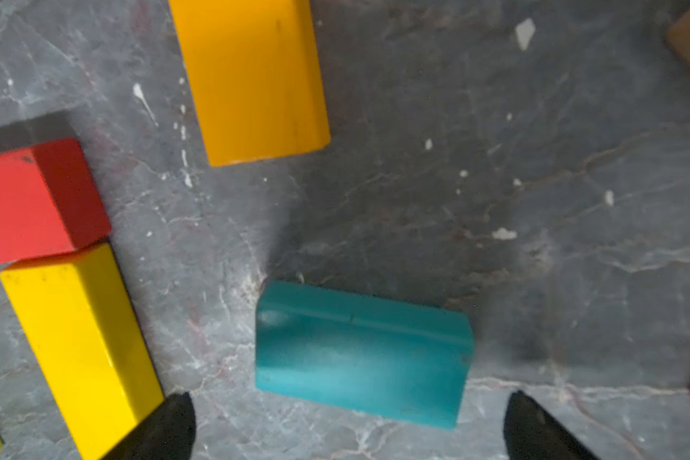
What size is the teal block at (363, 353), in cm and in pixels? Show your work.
True size ≈ 6.0 cm
Opposite edges: (255, 335), (467, 372)
Size in pixels = √((467 - 255)² + (372 - 335)²) = 215 px
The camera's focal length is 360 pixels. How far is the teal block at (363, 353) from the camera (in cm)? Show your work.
Distance from the camera = focal length · true size / size in pixels = 360 · 6.0 / 215 = 10.0 cm
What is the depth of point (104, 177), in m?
0.114
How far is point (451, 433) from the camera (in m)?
0.123
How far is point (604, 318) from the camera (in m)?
0.103
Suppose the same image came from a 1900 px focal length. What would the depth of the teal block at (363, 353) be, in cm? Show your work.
Distance from the camera = focal length · true size / size in pixels = 1900 · 6.0 / 215 = 53.0 cm
